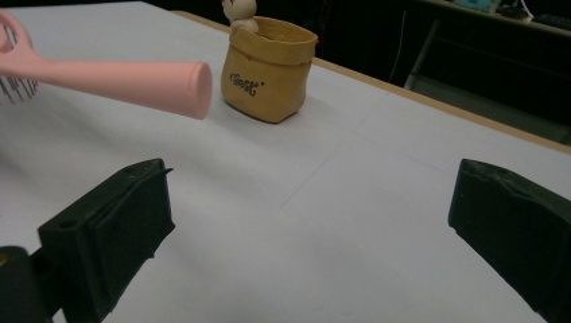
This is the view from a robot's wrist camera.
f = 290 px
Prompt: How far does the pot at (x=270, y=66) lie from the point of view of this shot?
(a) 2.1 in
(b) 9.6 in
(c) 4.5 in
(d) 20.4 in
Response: b

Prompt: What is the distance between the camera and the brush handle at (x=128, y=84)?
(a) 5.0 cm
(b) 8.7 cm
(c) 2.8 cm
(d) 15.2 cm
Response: d

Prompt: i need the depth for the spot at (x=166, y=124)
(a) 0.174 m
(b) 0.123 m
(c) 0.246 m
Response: c

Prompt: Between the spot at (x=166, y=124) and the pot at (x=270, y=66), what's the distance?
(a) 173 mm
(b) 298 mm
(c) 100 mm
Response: c

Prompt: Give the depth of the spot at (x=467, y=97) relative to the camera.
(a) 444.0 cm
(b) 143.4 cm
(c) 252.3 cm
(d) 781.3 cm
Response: b

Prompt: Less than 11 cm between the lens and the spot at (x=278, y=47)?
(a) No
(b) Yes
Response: a

